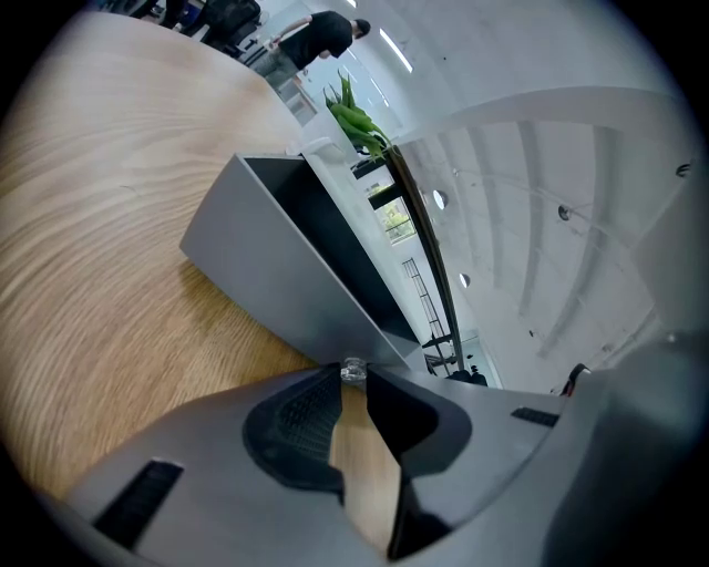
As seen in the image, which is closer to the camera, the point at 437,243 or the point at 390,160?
the point at 390,160

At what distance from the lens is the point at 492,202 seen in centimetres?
333.7

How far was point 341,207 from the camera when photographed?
10.9 cm

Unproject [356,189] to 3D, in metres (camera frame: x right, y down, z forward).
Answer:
(0.003, -0.110, 0.183)

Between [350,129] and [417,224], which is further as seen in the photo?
[417,224]

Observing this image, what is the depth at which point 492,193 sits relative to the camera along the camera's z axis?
3.168m

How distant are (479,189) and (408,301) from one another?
5.393m

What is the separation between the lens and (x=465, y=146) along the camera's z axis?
3.050 metres

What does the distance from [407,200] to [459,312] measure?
694.9 centimetres

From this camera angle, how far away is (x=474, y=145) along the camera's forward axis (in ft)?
9.113

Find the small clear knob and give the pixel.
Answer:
(351,369)

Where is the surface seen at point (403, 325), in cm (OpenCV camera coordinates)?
(7.1, 5.9, 22.6)

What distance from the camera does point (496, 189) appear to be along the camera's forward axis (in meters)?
2.974

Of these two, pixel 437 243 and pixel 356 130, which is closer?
pixel 356 130

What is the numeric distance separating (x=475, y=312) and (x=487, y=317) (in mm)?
494

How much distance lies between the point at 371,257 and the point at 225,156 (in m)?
0.174

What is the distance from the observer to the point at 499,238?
3761 millimetres

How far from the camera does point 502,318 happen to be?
4.594 metres
